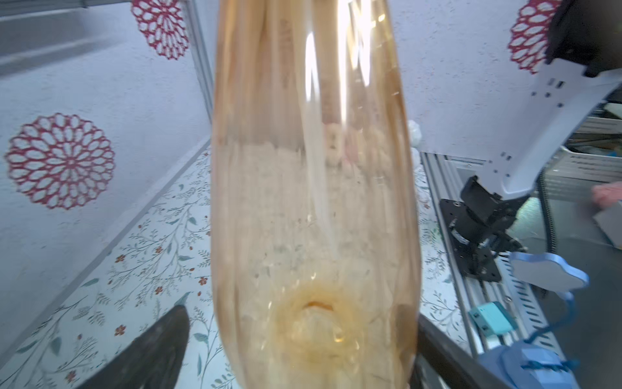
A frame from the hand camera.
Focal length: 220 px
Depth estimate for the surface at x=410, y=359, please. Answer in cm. ~7.6 centimetres
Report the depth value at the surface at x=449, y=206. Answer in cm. ~55.0 centimetres
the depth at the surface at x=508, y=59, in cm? ~54.5 centimetres
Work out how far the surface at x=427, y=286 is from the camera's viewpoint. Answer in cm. ~41.1 centimetres
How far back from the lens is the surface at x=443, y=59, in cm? ~57.4 centimetres
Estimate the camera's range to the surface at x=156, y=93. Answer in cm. ~54.2 centimetres
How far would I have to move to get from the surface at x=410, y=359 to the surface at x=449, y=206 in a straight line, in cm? ~58.9 centimetres
